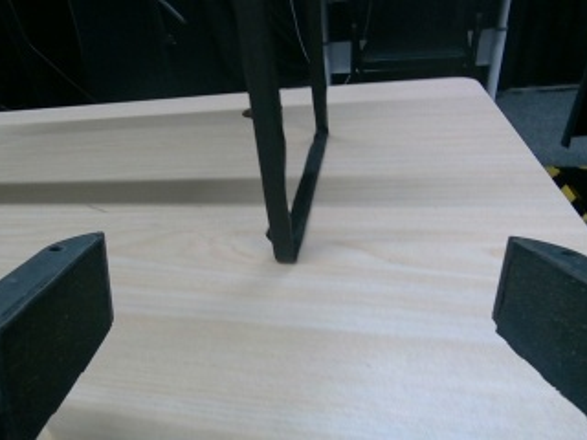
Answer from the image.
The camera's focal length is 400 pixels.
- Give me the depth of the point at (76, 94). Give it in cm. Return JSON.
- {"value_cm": 166.0}
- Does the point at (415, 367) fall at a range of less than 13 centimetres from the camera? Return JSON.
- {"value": false}
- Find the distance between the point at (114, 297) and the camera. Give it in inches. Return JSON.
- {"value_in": 9.0}
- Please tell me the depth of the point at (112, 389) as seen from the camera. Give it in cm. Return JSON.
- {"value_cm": 17.6}
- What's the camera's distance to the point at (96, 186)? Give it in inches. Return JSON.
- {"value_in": 14.0}
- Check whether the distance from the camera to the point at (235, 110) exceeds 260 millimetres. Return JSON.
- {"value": true}
